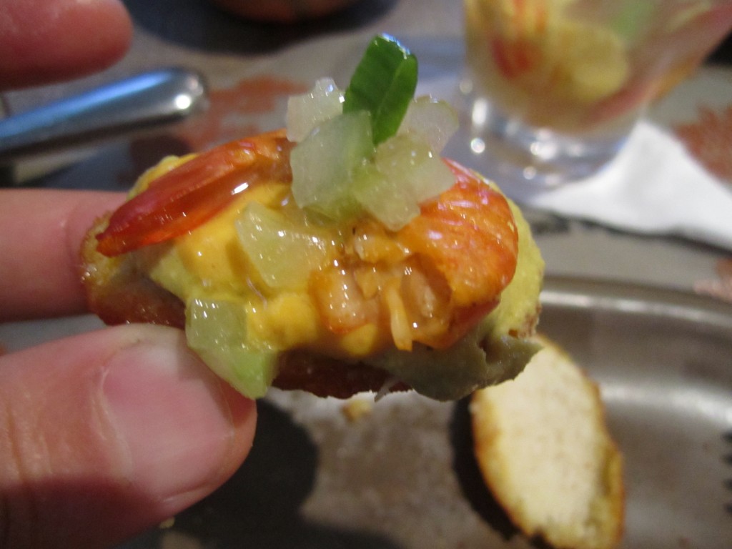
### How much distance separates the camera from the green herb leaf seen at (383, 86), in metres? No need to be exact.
0.09 m

